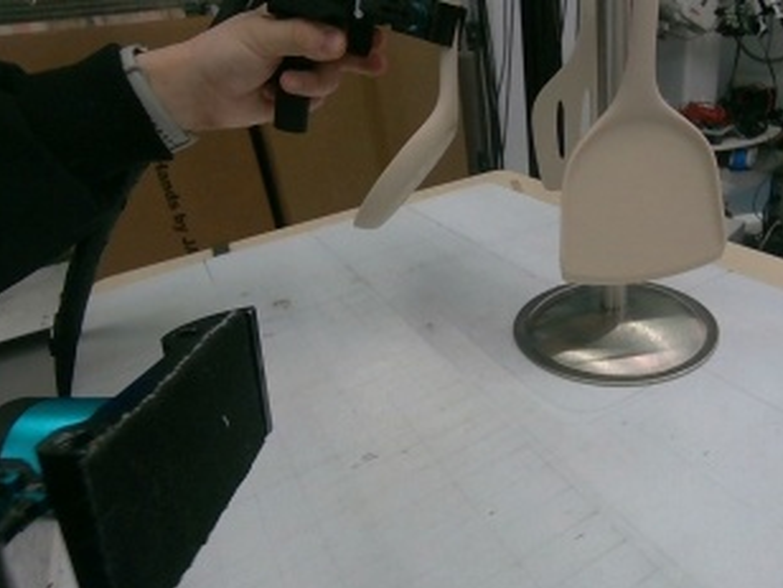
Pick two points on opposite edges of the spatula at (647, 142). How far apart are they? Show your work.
Actual size ≈ 7.1 cm
Opposite edges: (580, 142), (708, 142)
Size in the image = 708 − 580 = 128 px
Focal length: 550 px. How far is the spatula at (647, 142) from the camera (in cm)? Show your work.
Distance from the camera = focal length × actual size ÷ size in the image = 550 × 7.1 ÷ 128 = 30.5 cm
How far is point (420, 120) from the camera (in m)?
2.052
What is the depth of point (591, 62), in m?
0.350
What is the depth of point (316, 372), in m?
0.405
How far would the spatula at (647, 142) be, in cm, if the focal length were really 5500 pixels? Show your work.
Distance from the camera = focal length × actual size ÷ size in the image = 5500 × 7.1 ÷ 128 = 305.1 cm
